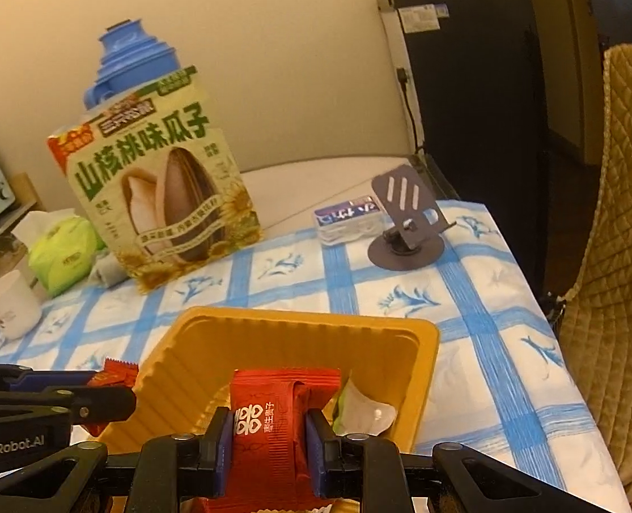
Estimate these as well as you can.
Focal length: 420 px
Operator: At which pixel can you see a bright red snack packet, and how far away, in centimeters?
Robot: (275,436), 12.4 cm
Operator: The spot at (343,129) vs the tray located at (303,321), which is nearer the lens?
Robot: The tray located at (303,321) is nearer the lens.
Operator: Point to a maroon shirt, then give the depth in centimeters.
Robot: I don't see any maroon shirt in this image.
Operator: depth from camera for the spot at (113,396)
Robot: About 17.9 cm from the camera.
